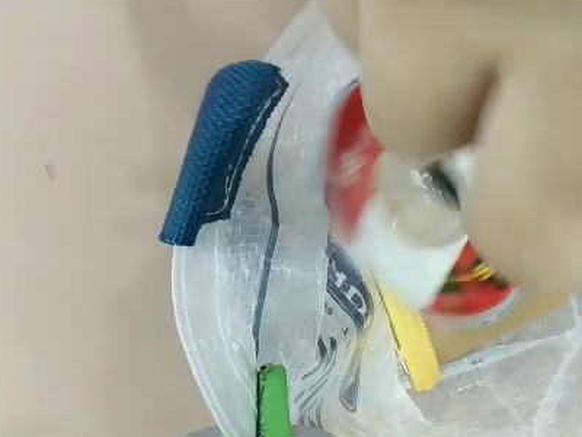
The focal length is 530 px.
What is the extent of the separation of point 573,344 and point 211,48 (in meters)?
0.367

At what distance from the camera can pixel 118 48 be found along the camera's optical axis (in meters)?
0.366

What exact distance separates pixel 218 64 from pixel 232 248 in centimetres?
25.7

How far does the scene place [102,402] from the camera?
38.1 cm

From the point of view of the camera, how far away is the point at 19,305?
37.4cm

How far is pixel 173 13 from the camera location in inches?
14.39

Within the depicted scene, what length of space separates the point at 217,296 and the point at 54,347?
301mm

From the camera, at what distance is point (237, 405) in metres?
0.128

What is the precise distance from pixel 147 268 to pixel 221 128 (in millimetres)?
277

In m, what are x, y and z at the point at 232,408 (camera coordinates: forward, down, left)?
(0.126, 0.047, 0.015)

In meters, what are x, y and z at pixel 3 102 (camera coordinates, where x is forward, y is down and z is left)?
(0.365, -0.095, 0.222)

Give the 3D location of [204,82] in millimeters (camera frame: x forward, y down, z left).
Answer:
(369, -99, 61)

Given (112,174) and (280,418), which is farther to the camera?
(112,174)

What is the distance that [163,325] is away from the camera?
1.241 ft

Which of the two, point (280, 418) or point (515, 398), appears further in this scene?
point (515, 398)

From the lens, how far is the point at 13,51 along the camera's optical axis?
363mm

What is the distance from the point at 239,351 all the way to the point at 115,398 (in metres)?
0.289

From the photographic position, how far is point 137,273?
37.6 cm

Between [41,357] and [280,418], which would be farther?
[41,357]

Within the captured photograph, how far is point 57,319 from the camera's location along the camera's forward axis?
376 millimetres
